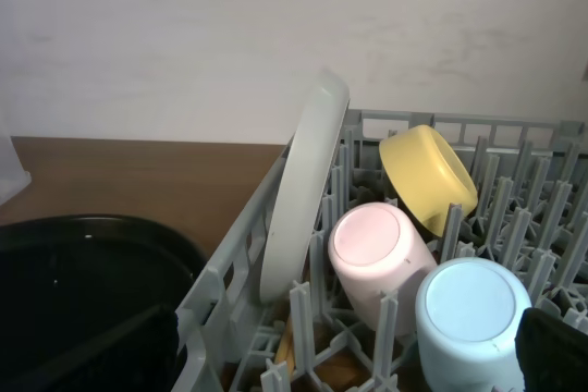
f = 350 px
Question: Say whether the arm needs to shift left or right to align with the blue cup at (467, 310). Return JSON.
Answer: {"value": "right"}

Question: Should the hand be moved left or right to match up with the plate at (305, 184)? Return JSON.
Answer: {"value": "left"}

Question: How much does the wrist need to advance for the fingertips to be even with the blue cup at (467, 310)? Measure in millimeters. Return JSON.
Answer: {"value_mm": 70}

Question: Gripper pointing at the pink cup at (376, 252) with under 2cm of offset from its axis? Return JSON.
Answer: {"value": false}

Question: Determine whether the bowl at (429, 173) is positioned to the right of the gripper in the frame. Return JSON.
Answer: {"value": true}

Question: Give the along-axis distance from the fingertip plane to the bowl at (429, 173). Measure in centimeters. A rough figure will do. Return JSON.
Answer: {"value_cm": 24}

